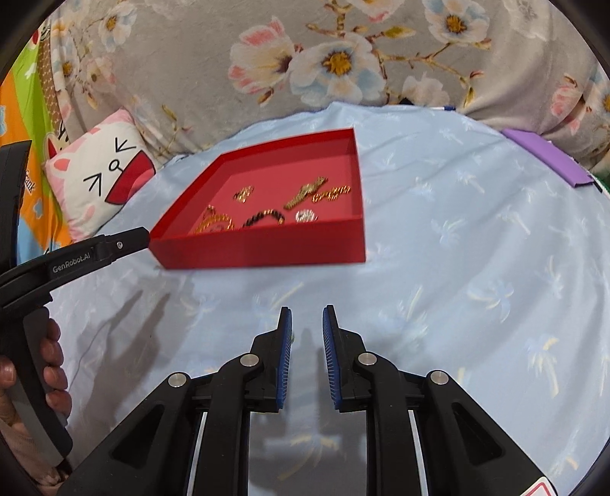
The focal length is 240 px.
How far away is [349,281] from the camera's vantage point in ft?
0.627

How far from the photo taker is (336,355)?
3.23 inches

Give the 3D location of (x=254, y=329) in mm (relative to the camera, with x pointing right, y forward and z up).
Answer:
(-41, 178, -57)

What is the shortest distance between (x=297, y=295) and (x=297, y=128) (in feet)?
1.366

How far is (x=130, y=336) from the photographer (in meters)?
0.194

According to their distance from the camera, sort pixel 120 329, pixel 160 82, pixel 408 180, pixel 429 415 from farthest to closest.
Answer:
pixel 160 82
pixel 408 180
pixel 120 329
pixel 429 415

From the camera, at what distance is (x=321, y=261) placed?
0.673ft

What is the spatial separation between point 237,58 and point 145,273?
510 mm

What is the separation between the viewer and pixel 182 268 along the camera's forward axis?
9.78 inches

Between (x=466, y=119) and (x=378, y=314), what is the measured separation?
1.657 feet

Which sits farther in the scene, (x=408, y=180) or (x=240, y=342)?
(x=408, y=180)

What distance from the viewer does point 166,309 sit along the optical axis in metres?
0.211

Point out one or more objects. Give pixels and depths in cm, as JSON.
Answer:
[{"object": "tray", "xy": [267, 250], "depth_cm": 20.4}]

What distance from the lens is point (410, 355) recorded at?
0.438ft

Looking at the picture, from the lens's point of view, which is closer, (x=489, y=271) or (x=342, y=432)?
(x=342, y=432)

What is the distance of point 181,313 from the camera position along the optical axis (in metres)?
0.203

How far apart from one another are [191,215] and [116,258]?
0.195 m

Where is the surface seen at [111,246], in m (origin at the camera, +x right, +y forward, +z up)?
(-0.137, 0.124, 0.007)
